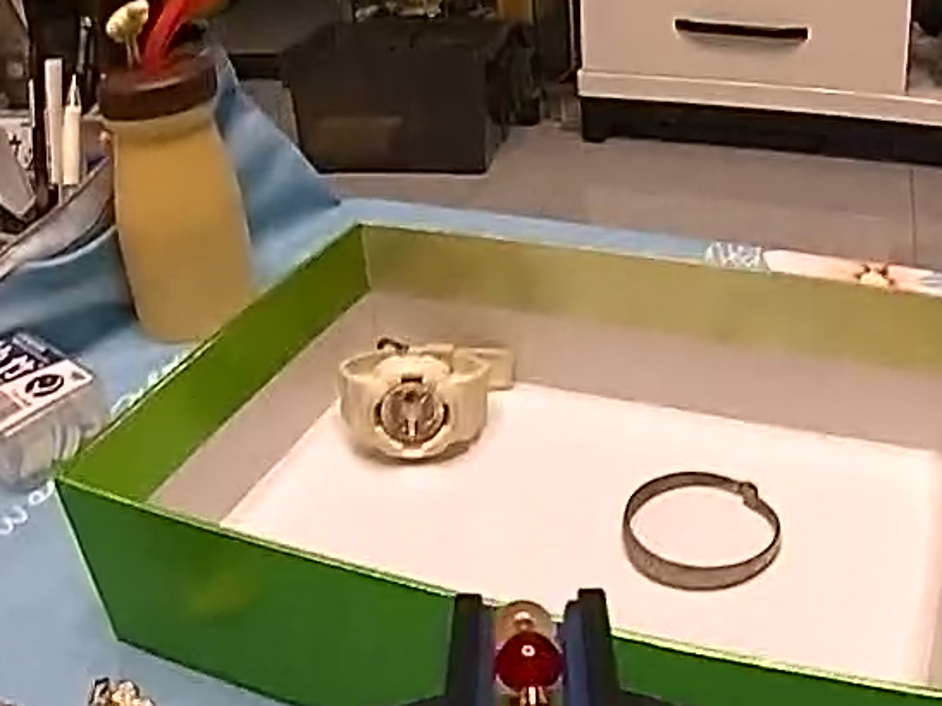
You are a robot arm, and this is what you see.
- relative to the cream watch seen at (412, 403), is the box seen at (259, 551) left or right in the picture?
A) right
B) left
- B)
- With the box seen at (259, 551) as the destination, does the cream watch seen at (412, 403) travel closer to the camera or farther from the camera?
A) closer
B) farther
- A)
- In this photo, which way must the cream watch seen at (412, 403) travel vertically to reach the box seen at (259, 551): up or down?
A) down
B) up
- A)
